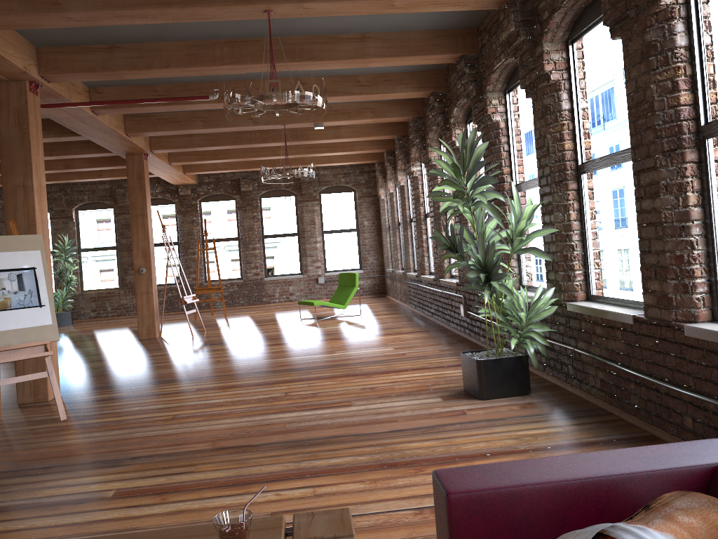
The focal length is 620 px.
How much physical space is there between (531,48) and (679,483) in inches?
156

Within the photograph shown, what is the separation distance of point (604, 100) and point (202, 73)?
3.92 m

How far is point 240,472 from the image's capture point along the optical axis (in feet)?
11.6

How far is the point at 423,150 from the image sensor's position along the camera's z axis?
9.32 meters

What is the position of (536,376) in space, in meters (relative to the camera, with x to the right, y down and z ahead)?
(1.54, 1.18, 5.39)

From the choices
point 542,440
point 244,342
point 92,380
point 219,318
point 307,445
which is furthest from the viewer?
point 219,318

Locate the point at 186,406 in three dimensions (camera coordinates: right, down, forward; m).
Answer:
(-1.46, 1.41, 5.28)

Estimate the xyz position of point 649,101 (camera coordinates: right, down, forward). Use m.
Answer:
(1.63, -0.78, 3.47)

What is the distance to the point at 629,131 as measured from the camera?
371cm

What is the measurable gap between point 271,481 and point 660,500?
2388 millimetres

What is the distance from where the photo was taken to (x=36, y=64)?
595 cm

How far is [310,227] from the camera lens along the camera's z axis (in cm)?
1540

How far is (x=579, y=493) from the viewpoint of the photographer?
5.18 ft

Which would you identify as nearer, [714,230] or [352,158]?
[714,230]

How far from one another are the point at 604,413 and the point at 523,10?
309 centimetres

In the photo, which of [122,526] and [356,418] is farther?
[356,418]

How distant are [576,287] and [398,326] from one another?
4869 millimetres

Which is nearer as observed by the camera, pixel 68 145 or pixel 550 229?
pixel 550 229

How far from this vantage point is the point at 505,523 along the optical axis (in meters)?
1.56

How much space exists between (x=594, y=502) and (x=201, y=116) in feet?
27.3

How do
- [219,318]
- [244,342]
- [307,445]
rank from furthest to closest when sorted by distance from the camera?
[219,318] → [244,342] → [307,445]

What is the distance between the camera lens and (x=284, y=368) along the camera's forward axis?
21.9 feet

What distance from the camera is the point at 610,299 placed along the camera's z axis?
4.43m
